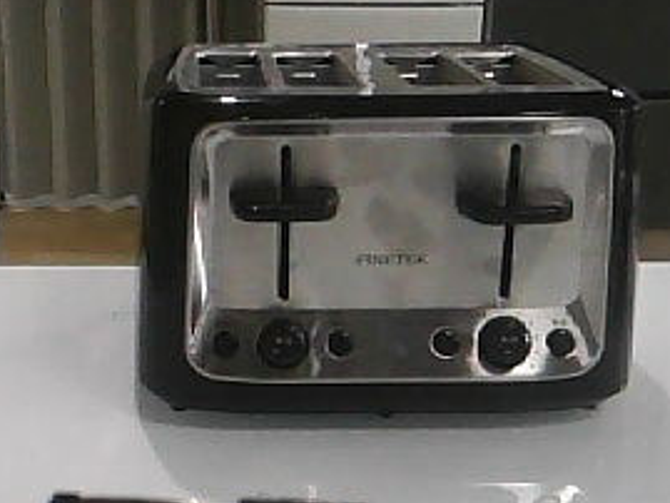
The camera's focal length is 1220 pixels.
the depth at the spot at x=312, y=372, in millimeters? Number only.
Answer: 631
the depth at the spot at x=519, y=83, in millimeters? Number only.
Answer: 701
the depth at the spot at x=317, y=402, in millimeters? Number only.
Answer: 636
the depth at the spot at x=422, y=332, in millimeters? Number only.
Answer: 636
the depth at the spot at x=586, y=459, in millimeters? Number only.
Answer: 619
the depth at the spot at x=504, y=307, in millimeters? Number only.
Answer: 640
